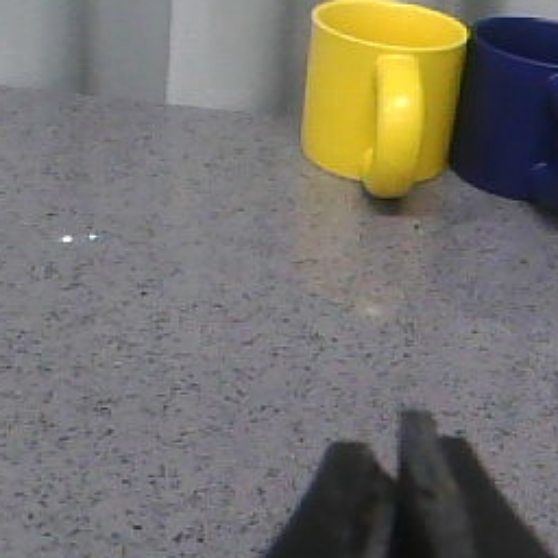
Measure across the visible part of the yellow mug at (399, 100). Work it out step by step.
True size ≈ 8.4 cm
Edge pixels: (305, 85), (453, 110)
Size in pixels = sqrt((453 - 305)^2 + (110 - 85)^2) = 150 px
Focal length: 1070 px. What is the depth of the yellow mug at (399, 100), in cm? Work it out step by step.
Distance from the camera = focal length * true size / size in pixels = 1070 * 8.4 / 150 = 59.9 cm
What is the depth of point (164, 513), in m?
0.351
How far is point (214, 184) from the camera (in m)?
0.571
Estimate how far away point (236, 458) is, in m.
0.379
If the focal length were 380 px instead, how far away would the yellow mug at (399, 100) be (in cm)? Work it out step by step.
Distance from the camera = focal length * true size / size in pixels = 380 * 8.4 / 150 = 21.3 cm
